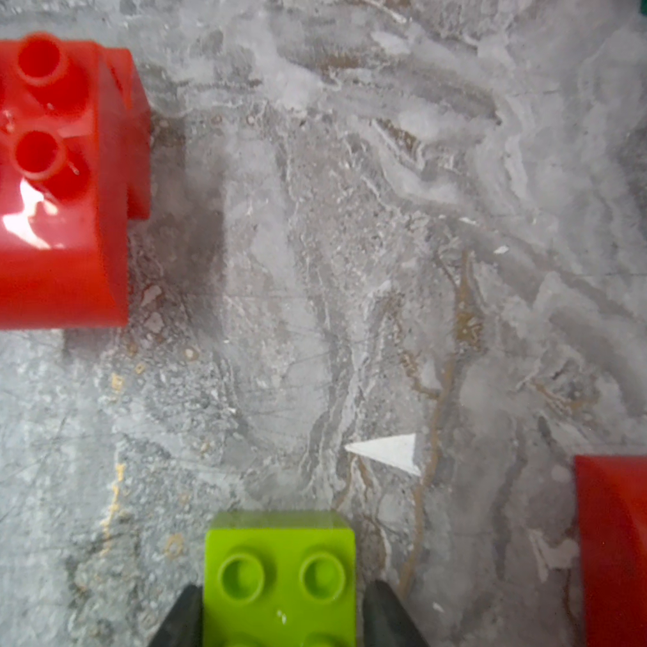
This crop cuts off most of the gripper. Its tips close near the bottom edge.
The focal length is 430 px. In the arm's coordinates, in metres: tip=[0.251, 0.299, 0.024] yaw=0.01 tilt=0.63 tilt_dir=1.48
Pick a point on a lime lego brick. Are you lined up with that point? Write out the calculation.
Lime lego brick: pixel (280, 608)
Going straight down, the gripper lands at: (293, 609)
Error right in the image ~ -0.004 m
Error up in the image ~ 0.002 m
Image right, in the arm's axes = (cos(yaw), sin(yaw)) = (cos(0.01), sin(0.01)) = (1.000, 0.010)
Image up, in the arm's axes = (-sin(yaw), cos(yaw)) = (-0.010, 1.000)
Move = error right * image right + error up * image up = -0.004 * (1.000, 0.010) + 0.002 * (-0.010, 1.000) = (-0.004, 0.002) m
Goal = tip + move = (0.251, 0.299) + (-0.004, 0.002) = (0.247, 0.301) m
Distance to move = sqrt((-0.004)**2 + 0.002**2) = 0.004 m
Lined up (within 0.02 m)? 0.004 < 0.02, so yes
